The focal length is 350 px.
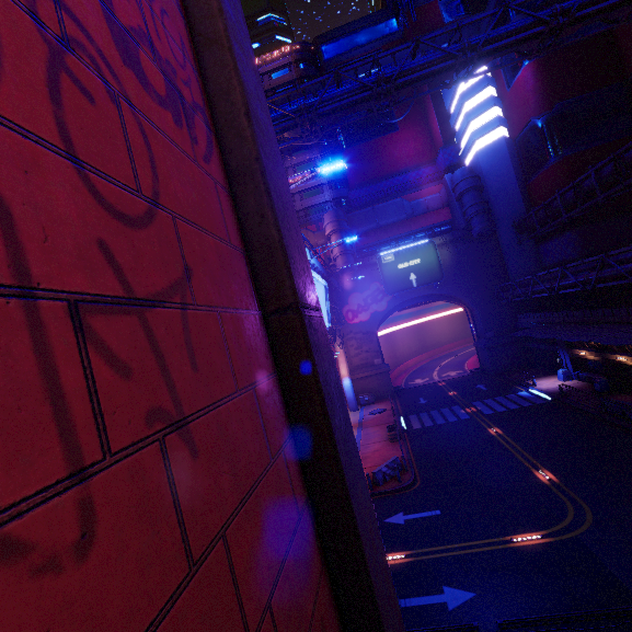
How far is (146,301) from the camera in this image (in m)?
1.39

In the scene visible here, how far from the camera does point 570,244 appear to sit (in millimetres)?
34915

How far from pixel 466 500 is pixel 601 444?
940 centimetres

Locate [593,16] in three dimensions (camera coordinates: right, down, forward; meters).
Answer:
(16.29, -17.57, 21.29)

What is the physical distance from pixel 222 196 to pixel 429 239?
45576mm

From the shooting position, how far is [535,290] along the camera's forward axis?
33.9m

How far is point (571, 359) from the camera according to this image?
33.4 meters

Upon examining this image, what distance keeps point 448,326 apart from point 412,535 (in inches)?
2704

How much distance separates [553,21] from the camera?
20062 mm

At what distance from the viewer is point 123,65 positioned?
1.72 m

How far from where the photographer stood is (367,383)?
46.5 metres

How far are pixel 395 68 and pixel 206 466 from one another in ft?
85.3

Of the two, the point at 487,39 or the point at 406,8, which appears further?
the point at 406,8

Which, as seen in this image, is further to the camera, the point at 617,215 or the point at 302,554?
the point at 617,215

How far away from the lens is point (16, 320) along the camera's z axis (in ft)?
2.82

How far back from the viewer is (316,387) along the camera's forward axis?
9.02 ft

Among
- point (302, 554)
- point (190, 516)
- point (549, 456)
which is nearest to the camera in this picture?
point (190, 516)

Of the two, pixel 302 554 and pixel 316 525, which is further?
pixel 316 525

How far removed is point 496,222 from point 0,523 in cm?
5037

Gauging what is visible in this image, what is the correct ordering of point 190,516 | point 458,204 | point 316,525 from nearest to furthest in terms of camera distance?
point 190,516, point 316,525, point 458,204

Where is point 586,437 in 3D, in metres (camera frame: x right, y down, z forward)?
(16.83, 7.58, 21.88)

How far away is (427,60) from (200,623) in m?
26.8

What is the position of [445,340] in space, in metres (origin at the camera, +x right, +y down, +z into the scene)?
(28.87, 5.45, 78.69)
